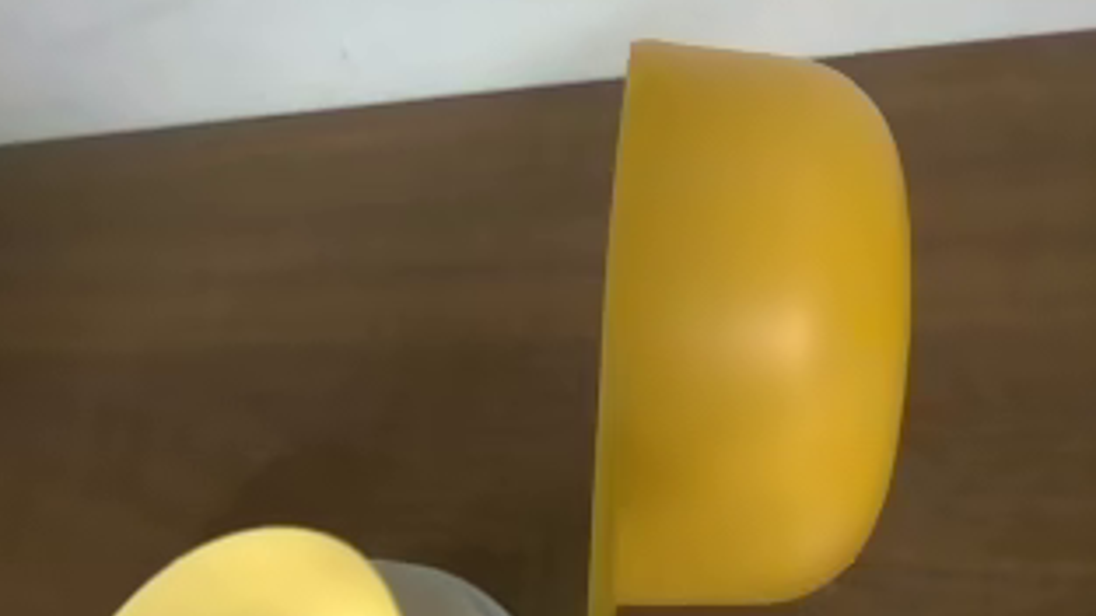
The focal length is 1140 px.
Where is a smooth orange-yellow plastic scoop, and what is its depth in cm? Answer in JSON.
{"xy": [758, 239], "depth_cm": 9.8}
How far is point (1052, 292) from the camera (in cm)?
41.8
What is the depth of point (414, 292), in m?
0.52
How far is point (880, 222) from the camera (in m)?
0.10
